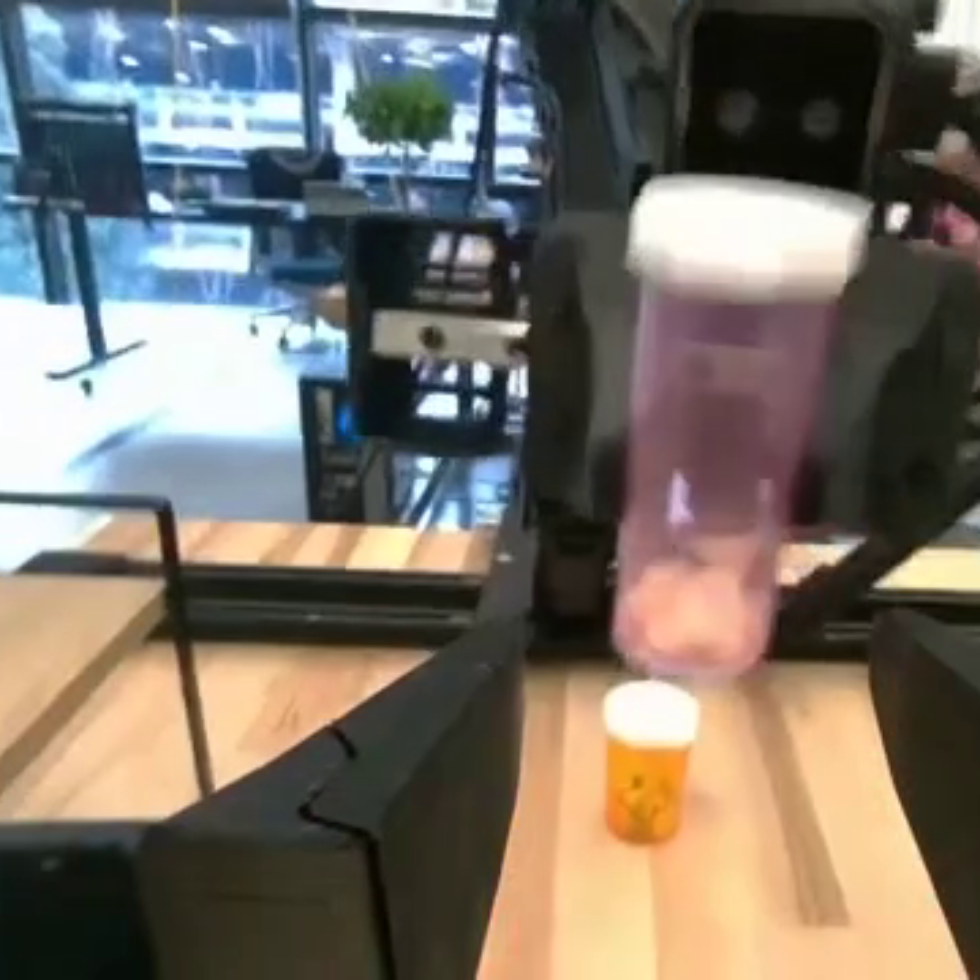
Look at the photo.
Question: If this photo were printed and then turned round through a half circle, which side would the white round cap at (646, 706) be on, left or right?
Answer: left

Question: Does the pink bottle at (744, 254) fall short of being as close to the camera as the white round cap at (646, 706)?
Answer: no

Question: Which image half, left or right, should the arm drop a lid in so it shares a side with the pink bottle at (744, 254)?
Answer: right

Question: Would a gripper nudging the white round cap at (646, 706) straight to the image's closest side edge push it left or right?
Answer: right

